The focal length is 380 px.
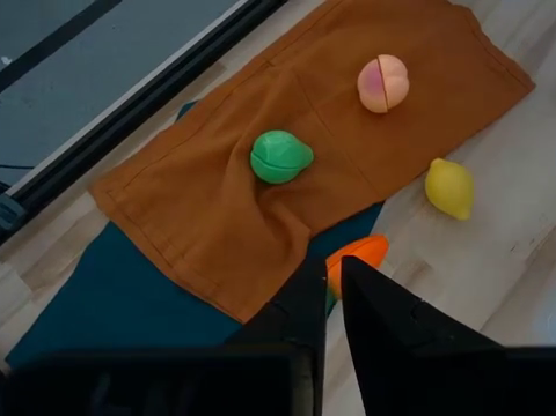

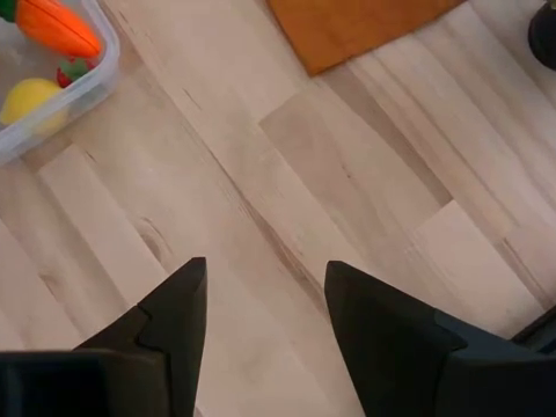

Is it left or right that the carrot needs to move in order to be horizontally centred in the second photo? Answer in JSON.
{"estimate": "right"}

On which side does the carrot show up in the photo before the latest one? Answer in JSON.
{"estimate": "right"}

